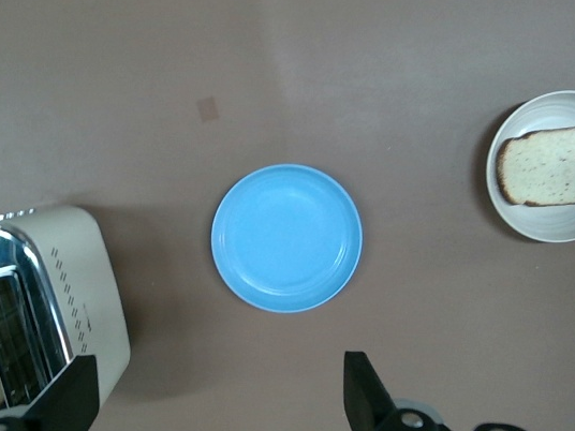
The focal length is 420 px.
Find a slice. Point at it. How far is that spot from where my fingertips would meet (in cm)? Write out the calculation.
Where the fingertips would meet: pixel (224, 362), depth ≈ 16.4 cm
Slice: pixel (543, 165), depth ≈ 54.7 cm
Ahead = object depth - fingertip depth = 54.7 - 16.4 = 38.3 cm
Right of the fingertips ≈ 39.9 cm
Down from the fingertips ≈ -11.4 cm
Total distance = √(ahead² + right² + down²) = √(38.3² + 39.9² + (-11.4)²) = 56.5 cm
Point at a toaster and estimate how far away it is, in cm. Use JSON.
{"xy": [28, 272], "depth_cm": 39.1}
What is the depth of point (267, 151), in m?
0.561
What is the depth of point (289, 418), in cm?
60.0
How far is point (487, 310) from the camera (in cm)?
58.4
